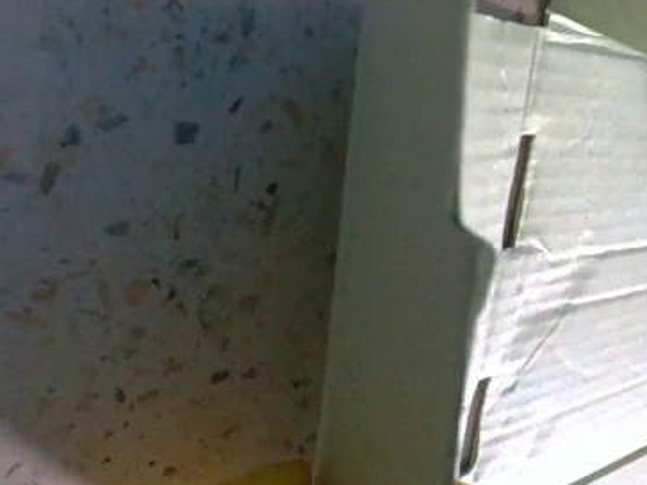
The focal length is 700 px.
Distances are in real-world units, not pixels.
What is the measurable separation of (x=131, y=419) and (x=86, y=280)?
0.020 meters

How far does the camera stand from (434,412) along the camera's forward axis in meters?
0.056

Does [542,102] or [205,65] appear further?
[542,102]

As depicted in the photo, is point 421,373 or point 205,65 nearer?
point 421,373

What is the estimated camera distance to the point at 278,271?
3.74 inches

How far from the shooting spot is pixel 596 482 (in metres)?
0.174

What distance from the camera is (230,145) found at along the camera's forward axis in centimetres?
8.5

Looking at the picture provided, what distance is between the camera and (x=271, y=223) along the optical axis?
92mm

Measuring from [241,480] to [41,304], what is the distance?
0.031m

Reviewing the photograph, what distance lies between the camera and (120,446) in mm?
88

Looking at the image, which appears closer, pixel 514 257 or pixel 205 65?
pixel 205 65

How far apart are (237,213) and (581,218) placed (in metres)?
0.078

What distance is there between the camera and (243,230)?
3.54 inches

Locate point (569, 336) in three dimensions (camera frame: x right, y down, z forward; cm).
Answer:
(5.2, 2.0, 14.6)

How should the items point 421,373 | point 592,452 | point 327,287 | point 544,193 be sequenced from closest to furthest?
point 421,373 < point 327,287 < point 544,193 < point 592,452

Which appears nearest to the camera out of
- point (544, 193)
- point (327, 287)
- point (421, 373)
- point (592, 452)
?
point (421, 373)

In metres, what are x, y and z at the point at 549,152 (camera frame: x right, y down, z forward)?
(0.041, -0.016, 0.124)

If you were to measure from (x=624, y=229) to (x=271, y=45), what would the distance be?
9.7 centimetres

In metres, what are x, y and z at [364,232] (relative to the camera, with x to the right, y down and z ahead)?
(0.004, -0.001, 0.075)

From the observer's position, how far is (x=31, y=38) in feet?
0.226

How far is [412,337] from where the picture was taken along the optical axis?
0.061 meters

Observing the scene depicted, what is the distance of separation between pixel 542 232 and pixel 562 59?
3.2cm

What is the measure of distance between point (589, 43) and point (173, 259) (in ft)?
0.276
